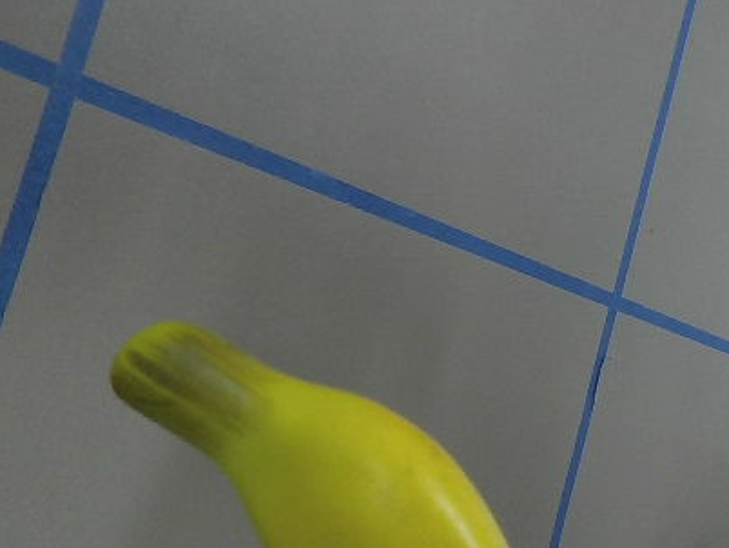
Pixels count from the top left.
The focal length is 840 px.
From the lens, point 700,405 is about 26 inches away.
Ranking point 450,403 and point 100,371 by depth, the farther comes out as point 450,403.
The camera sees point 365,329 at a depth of 17 inches.
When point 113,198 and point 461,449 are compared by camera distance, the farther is point 461,449.
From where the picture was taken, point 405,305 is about 18 inches away.
